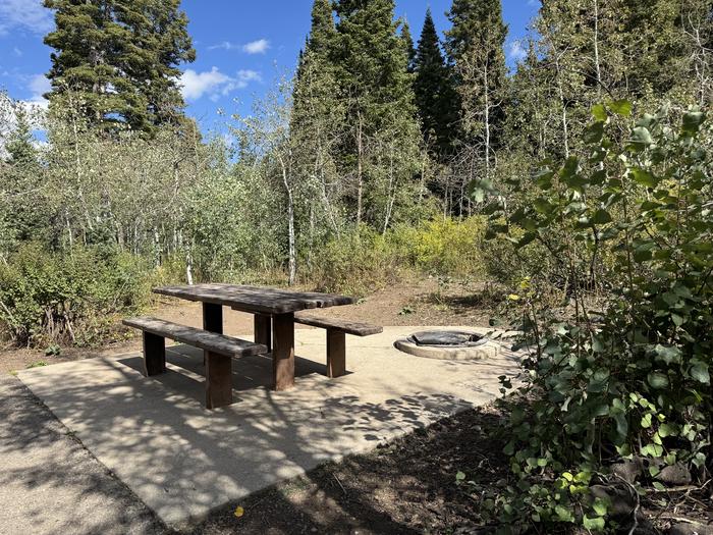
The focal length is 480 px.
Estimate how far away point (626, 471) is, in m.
1.889
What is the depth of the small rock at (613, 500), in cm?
175.2
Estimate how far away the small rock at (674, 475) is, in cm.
190.2
